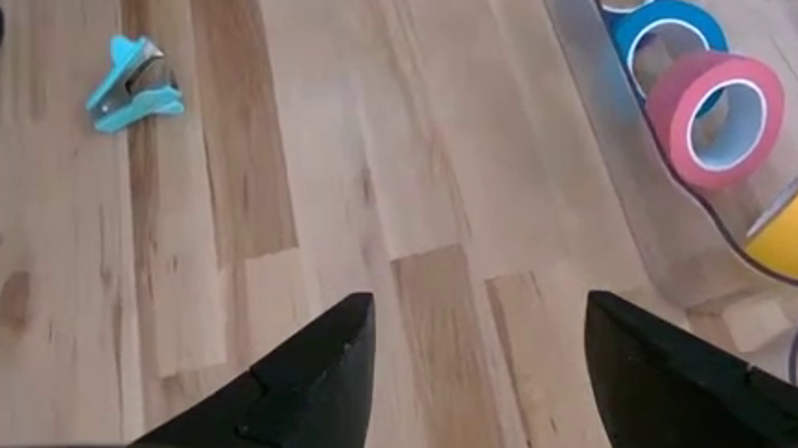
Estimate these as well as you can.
Prompt: Is the blue tape roll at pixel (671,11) to the right of the teal staple remover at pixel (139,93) or to the left of it, in the image? Answer in JSON.
Response: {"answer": "right"}

Prompt: With respect to the image's vertical axis, is the blue tape roll displaced down or up from the teal staple remover? Answer in JSON.
Response: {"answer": "up"}

